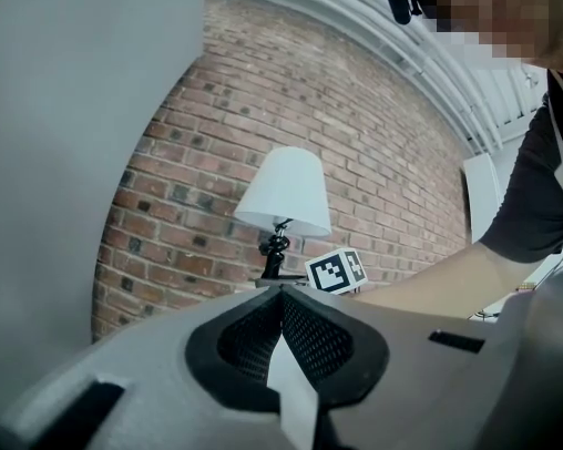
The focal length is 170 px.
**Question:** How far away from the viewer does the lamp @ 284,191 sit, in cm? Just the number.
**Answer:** 29.5

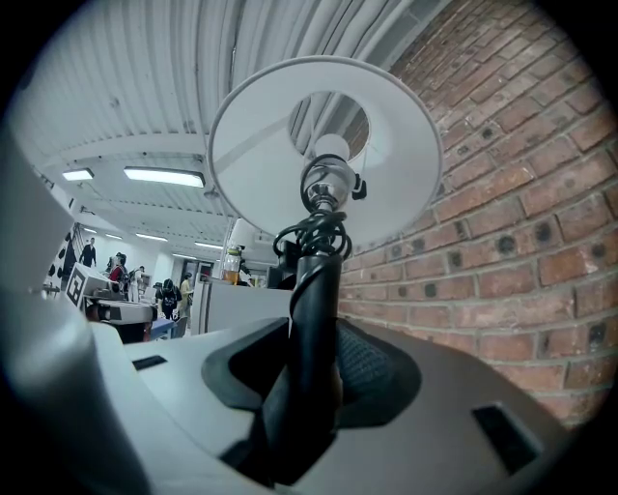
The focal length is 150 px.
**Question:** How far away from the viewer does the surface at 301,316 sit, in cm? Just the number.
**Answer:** 9.5

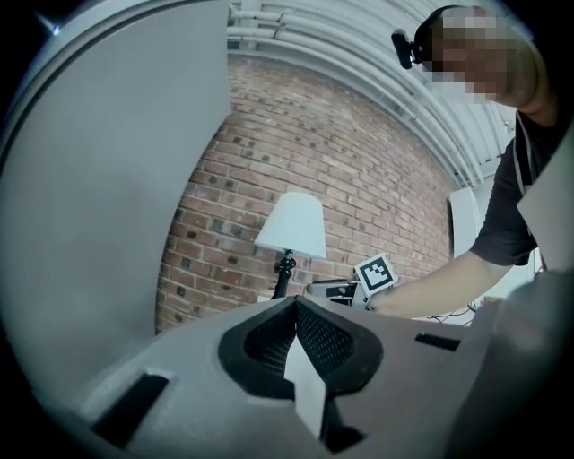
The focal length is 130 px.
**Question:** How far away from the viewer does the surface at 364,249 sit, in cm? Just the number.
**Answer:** 62.3

